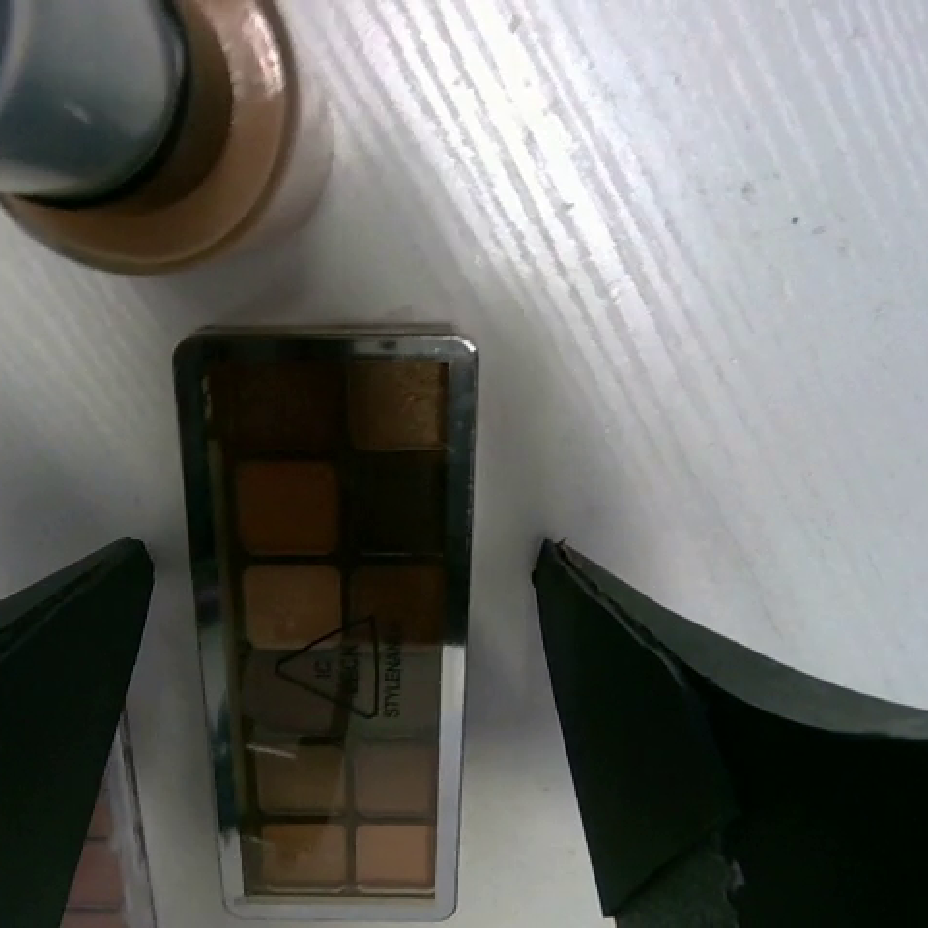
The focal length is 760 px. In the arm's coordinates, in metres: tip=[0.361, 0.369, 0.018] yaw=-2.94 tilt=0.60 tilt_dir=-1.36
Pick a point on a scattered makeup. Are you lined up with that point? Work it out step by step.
Scattered makeup: at (327, 439)
Spot straight below the gripper: (341, 559)
Error right in the image ≈ -0.002 m
Error up in the image ≈ 0.027 m
Image right, in the arm's axes = (cos(yaw), sin(yaw)) = (cos(-2.94), sin(-2.94)) = (-0.980, -0.200)
Image up, in the arm's axes = (-sin(yaw), cos(yaw)) = (0.200, -0.980)
Move = error right × image right + error up × image up = -0.002 × (-0.980, -0.200) + 0.027 × (0.200, -0.980) = (0.007, -0.026) m
New position = tip + move = (0.361, 0.369) + (0.007, -0.026) = (0.368, 0.343) m
Distance to move = √(0.007² + (-0.026)²) = 0.027 m
Lined up (within 0.02 m)? 0.027 ≥ 0.02, so no
